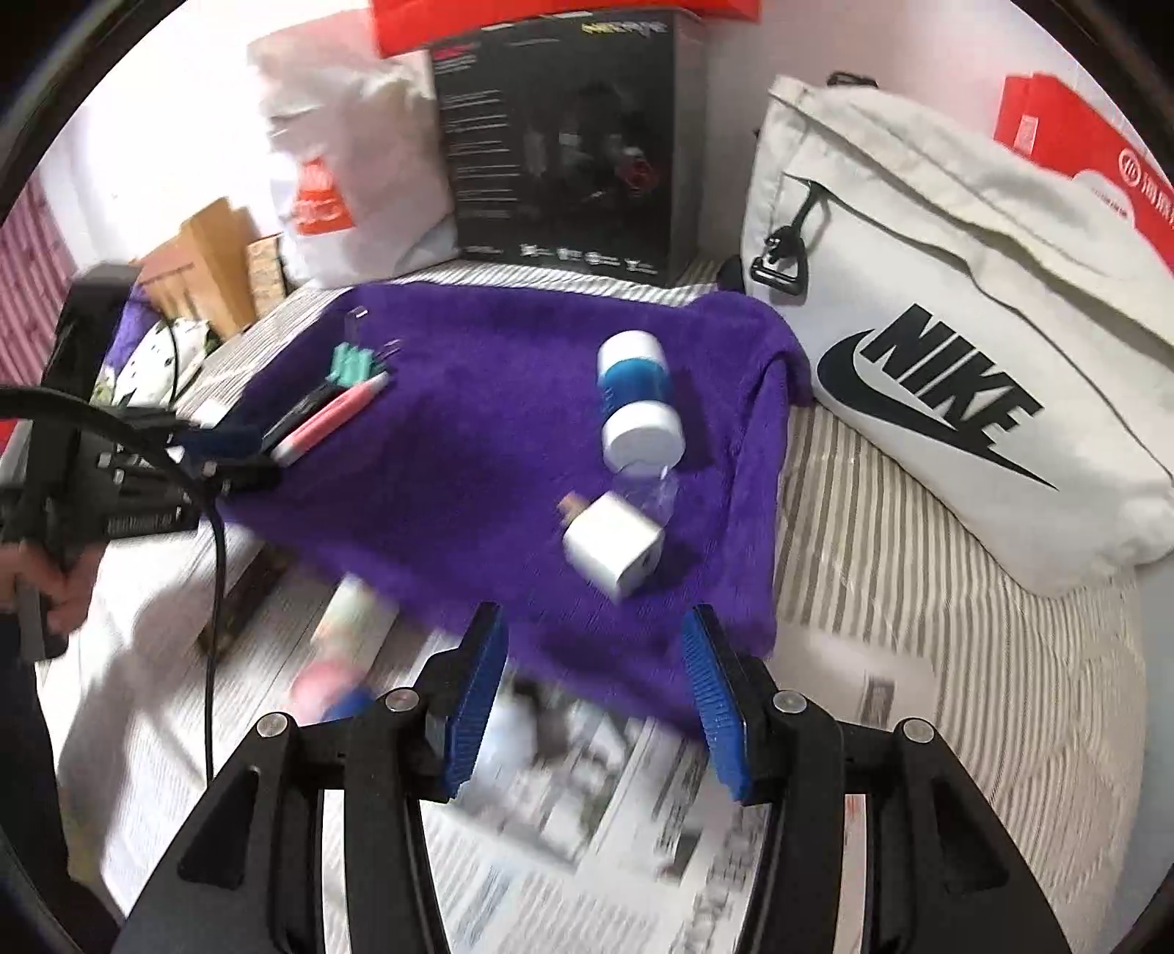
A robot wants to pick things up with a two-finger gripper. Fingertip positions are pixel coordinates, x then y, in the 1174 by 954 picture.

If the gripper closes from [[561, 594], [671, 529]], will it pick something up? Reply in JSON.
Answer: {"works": true}

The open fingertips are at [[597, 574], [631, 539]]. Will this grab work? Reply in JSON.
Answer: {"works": false, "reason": "too_narrow"}

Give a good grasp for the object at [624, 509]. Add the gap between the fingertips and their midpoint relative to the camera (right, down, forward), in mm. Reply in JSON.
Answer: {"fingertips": [[553, 613], [674, 509]], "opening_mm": 70, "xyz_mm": [9, 25, 184]}

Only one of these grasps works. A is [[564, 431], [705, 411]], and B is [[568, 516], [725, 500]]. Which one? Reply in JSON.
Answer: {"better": "A", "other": "misses"}

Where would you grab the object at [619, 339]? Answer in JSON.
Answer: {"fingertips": [[581, 416], [687, 410]]}

